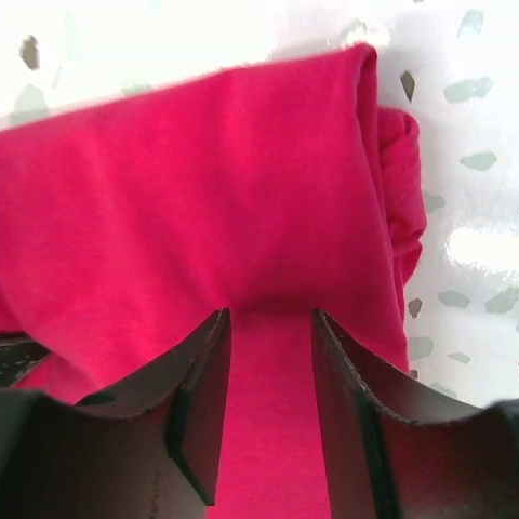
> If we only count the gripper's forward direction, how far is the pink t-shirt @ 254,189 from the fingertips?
0.027 m
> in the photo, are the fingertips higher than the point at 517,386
yes
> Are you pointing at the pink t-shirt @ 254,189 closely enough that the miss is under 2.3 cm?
no
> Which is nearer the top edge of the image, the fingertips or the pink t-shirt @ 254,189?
the pink t-shirt @ 254,189
